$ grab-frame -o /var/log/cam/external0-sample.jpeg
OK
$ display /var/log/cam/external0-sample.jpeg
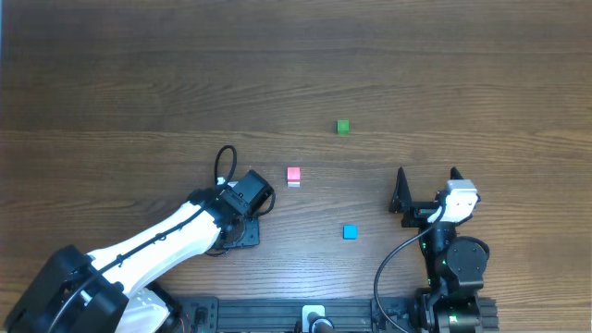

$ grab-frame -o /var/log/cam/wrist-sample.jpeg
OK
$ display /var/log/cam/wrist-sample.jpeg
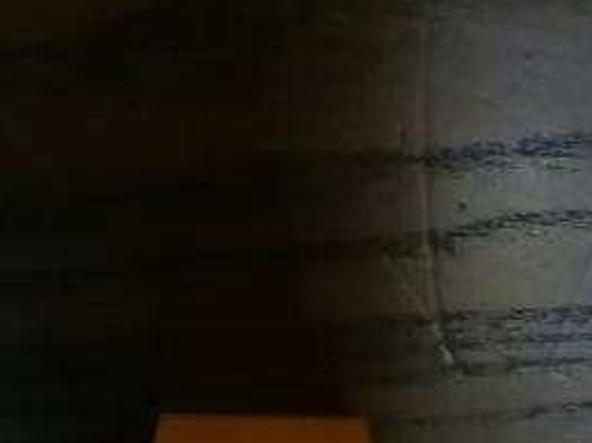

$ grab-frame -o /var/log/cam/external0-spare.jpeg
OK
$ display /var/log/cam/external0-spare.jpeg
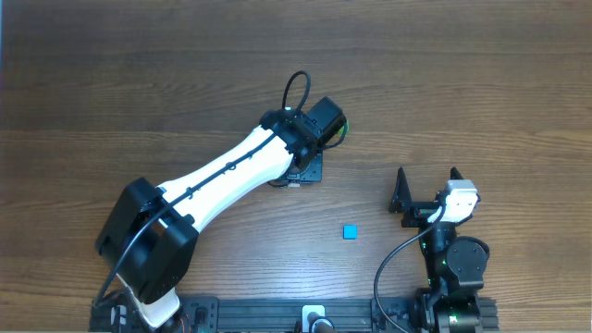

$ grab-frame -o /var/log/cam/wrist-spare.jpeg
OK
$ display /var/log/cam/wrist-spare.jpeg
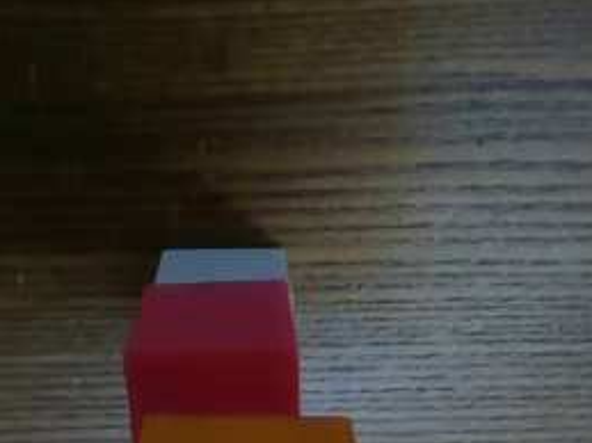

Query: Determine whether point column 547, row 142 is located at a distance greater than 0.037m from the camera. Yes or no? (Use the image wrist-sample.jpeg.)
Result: yes
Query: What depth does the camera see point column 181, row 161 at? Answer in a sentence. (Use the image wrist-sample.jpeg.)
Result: The picture puts point column 181, row 161 at a depth of 0.075m.
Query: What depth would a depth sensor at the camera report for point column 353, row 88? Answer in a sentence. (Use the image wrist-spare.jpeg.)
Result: The picture puts point column 353, row 88 at a depth of 0.151m.
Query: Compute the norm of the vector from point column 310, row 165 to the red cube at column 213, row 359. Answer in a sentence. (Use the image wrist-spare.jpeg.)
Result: The straight-line distance between point column 310, row 165 and the red cube at column 213, row 359 is 0.057m.
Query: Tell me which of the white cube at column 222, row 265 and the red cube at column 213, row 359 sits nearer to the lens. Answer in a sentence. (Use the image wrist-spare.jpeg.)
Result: Looking at the white cube at column 222, row 265 and the red cube at column 213, row 359, what sits nearer the lens is the red cube.
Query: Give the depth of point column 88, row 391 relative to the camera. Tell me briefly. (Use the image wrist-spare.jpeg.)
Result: The camera depth at point column 88, row 391 is 0.163m.
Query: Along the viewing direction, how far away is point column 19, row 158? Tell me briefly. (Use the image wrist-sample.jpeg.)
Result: The camera depth at point column 19, row 158 is 0.074m.
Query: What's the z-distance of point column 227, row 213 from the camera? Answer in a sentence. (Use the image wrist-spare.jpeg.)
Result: From the look of it, point column 227, row 213 is 0.155m from the camera.
